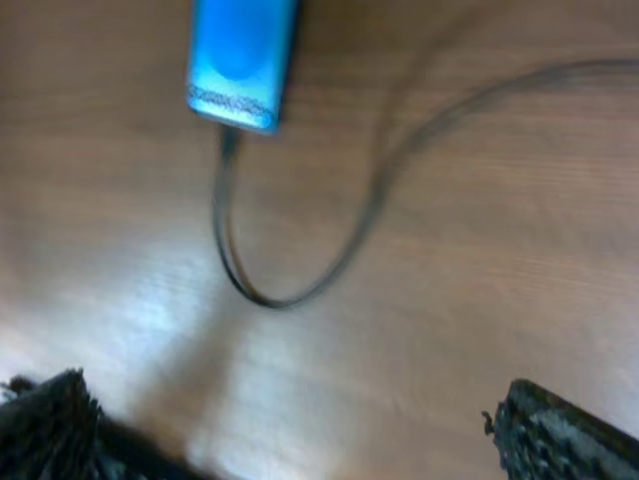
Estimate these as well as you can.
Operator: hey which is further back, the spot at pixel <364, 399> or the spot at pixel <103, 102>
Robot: the spot at pixel <103, 102>
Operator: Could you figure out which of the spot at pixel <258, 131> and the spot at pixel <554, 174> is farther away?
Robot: the spot at pixel <258, 131>
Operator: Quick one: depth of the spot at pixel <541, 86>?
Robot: about 20.7 centimeters
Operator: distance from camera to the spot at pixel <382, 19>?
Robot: about 23.3 centimeters
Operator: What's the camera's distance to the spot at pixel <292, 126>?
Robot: about 27.3 centimeters
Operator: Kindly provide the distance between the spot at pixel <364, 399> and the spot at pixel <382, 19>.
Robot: about 23.3 centimeters
